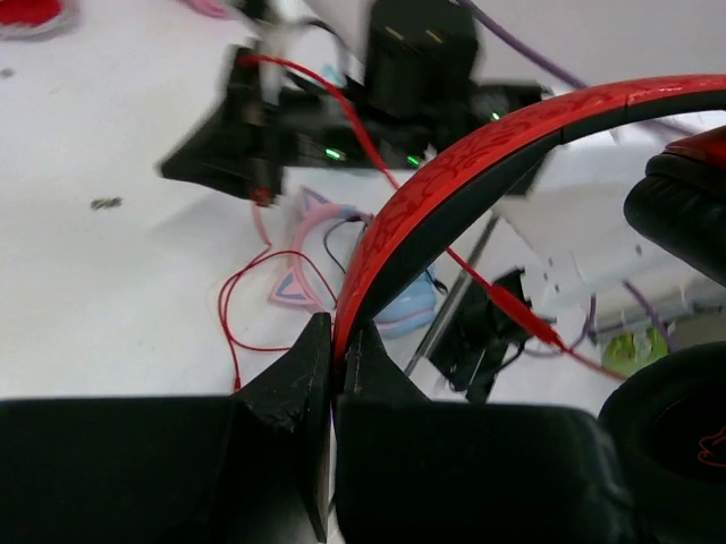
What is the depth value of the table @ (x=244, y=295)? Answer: 50.7 cm.
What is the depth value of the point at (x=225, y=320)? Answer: 48.3 cm.
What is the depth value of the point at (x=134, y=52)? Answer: 55.4 cm.
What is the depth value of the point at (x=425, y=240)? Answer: 10.9 cm.
